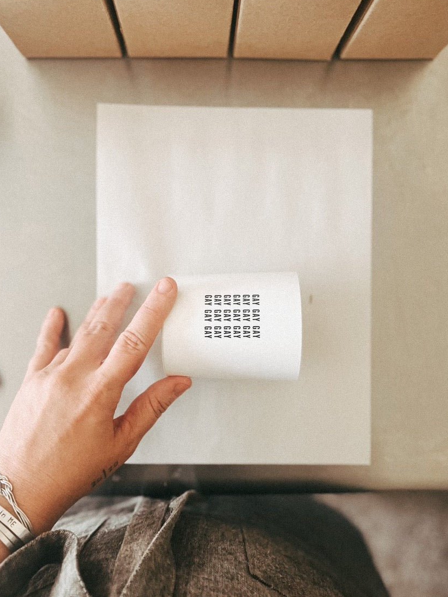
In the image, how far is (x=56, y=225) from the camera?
54 cm

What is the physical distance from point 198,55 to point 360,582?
0.68 metres

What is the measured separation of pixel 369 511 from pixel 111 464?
0.33m

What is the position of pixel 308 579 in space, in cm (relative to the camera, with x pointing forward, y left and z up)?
(43, -8, -28)

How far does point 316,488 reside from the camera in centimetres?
55

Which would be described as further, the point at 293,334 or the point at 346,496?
the point at 346,496

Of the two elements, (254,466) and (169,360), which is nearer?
(169,360)

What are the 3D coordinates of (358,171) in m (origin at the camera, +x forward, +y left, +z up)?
(0.53, -0.17, 0.16)

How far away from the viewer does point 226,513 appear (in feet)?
1.66

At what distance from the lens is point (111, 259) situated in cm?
53

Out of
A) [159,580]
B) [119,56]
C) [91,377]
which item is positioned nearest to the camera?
[159,580]

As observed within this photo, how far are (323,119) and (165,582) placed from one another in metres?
0.52

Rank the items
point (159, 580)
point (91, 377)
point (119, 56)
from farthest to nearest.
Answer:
point (119, 56)
point (91, 377)
point (159, 580)

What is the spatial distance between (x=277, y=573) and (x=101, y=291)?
0.36 m

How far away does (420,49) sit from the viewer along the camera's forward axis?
0.50 metres

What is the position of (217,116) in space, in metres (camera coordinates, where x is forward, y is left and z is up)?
(0.53, 0.01, 0.23)

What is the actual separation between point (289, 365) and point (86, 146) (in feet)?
1.19

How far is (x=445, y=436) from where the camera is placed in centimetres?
55

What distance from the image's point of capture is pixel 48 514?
43 cm

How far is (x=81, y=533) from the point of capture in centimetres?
46

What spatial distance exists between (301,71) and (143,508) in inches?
21.7

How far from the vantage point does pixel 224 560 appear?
0.42 m
